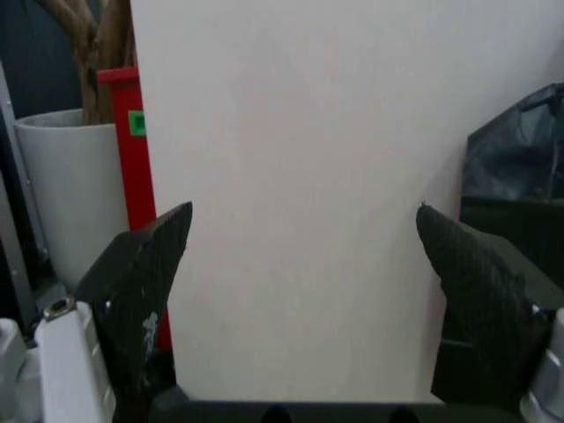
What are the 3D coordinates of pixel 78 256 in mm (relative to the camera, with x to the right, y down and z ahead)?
(-540, 85, 762)

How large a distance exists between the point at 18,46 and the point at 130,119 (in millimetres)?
599

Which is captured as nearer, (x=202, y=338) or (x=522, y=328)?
(x=522, y=328)

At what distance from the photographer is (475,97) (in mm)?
376

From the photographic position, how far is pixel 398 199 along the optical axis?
1.392 feet

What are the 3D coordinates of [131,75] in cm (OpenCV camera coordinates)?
(-30.4, -21.2, 58.3)

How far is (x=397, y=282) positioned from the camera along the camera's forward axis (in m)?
0.455

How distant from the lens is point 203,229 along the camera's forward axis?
1.615 feet

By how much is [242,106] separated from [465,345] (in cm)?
40.4

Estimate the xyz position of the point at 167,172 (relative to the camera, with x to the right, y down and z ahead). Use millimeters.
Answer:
(-188, -52, 478)

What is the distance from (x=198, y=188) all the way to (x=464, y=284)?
430 millimetres

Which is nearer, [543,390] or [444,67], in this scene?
[543,390]

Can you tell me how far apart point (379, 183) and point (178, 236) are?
364 mm

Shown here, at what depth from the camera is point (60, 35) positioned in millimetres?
981

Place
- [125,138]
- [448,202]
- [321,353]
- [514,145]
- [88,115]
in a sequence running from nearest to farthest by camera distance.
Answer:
[514,145] → [448,202] → [321,353] → [125,138] → [88,115]

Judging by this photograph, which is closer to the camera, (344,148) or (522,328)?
(522,328)

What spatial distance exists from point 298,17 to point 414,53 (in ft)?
0.521

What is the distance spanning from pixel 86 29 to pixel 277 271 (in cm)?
73.0

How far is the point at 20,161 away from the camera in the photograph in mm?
868

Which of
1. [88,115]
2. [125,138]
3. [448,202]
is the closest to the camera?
[448,202]

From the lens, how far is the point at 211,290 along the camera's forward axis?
20.47 inches

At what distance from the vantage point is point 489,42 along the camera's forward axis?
0.360m

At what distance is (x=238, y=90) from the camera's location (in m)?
0.426
